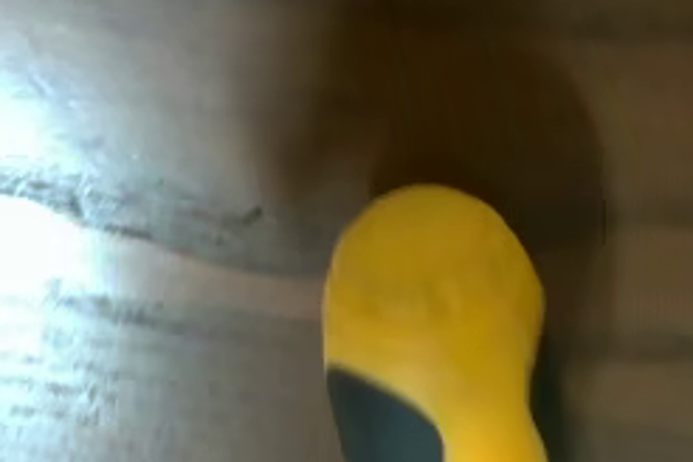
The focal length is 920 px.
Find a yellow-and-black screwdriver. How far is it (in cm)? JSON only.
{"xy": [435, 300], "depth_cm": 9.8}
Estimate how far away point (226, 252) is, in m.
0.12
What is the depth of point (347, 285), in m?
0.10
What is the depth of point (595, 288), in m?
0.13
